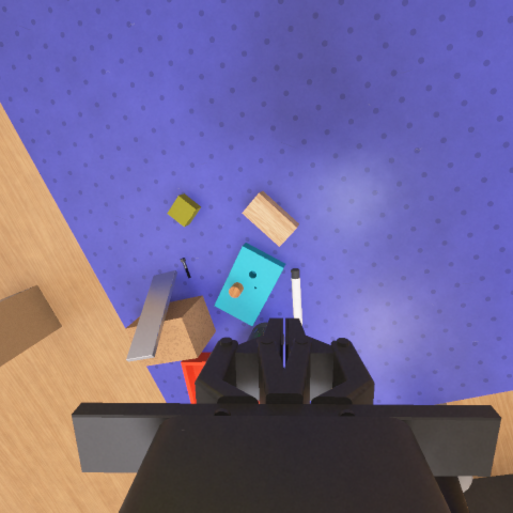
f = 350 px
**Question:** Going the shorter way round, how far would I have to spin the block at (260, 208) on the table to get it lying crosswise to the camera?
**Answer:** About 40°.

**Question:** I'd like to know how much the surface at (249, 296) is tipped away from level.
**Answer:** About 0°.

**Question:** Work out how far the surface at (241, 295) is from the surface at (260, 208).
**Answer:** About 135 mm.

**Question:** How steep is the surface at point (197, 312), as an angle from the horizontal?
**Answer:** About 90°.

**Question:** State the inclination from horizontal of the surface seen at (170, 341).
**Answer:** About 0°.

